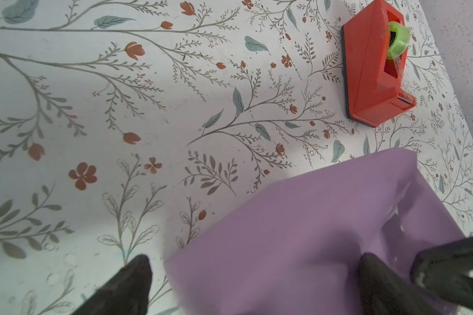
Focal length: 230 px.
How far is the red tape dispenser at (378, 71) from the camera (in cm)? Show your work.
Actual span ≈ 15.8 cm
Opposite edges: (372, 2), (383, 122)
Span in the image = √((383 - 372)² + (122 - 2)²) = 121 px
Distance from the camera = focal length × actual span / span in the image = 230 × 15.8 / 121 = 30.0 cm
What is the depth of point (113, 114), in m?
0.183
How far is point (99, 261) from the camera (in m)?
0.156
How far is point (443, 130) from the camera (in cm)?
46.3
